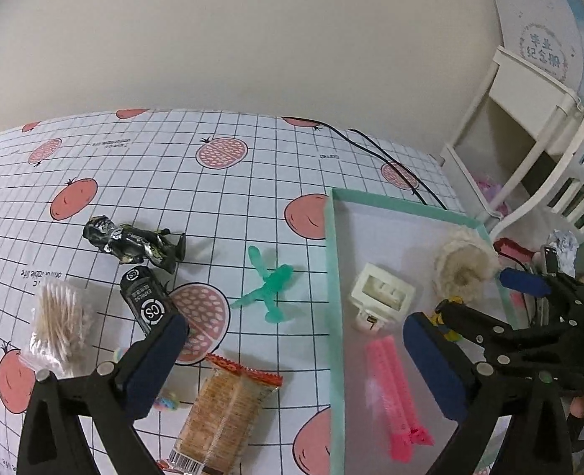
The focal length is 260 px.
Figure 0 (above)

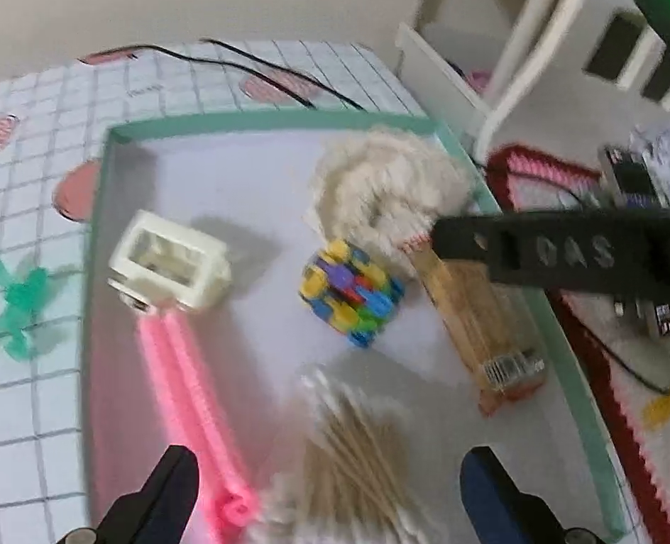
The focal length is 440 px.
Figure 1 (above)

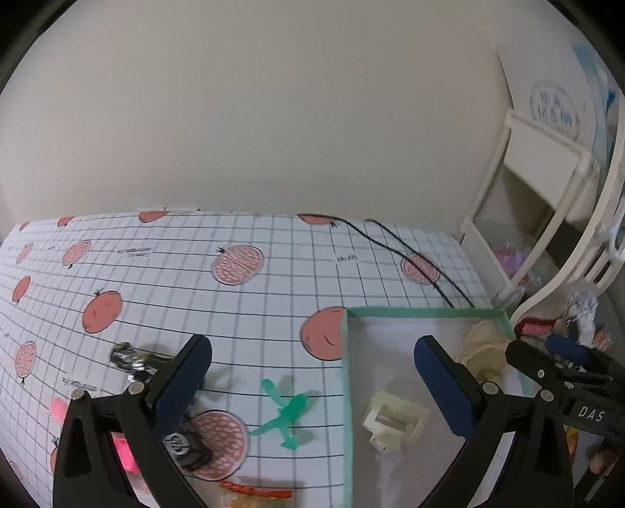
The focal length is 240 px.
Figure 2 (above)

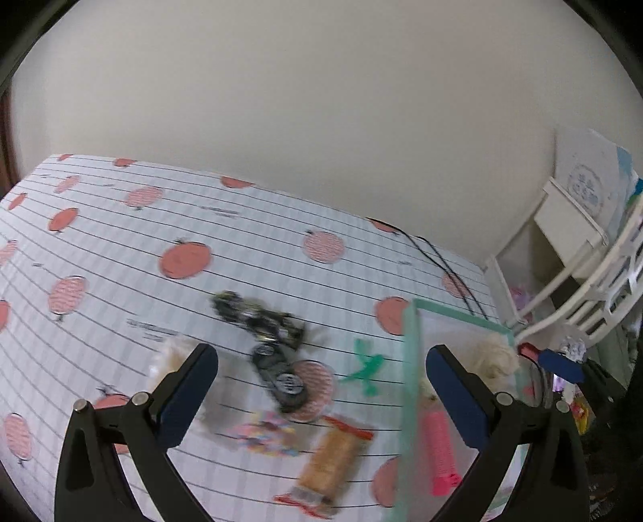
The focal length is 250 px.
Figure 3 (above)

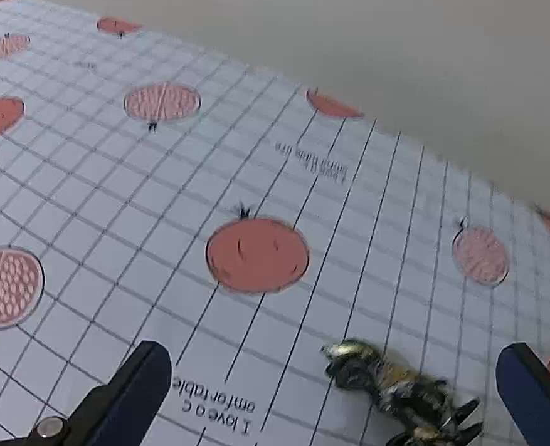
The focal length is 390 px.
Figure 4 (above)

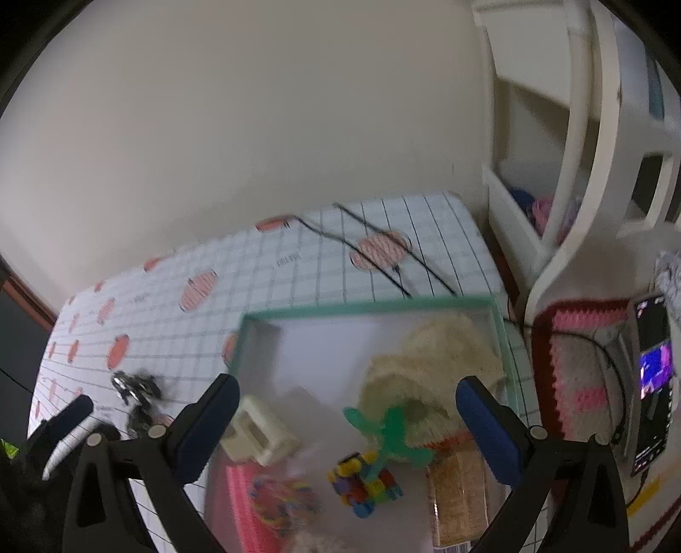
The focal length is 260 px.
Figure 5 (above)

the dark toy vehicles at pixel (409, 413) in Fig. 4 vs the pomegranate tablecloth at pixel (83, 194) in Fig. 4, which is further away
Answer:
the pomegranate tablecloth
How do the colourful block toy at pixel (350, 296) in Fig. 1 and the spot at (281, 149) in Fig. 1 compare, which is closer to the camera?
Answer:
the colourful block toy at pixel (350, 296) in Fig. 1
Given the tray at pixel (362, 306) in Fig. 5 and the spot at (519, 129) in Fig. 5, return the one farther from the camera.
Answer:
the spot at (519, 129) in Fig. 5
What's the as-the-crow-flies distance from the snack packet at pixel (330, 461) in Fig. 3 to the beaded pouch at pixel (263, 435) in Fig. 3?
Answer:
62 millimeters
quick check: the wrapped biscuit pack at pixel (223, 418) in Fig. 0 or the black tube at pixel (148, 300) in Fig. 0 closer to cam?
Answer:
the wrapped biscuit pack
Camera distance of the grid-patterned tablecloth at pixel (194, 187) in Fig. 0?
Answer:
263 millimeters
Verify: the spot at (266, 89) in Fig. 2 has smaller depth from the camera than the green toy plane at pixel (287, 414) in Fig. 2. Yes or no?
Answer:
no
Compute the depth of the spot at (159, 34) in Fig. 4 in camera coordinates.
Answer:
411 millimeters
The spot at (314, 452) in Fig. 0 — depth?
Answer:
139 millimeters
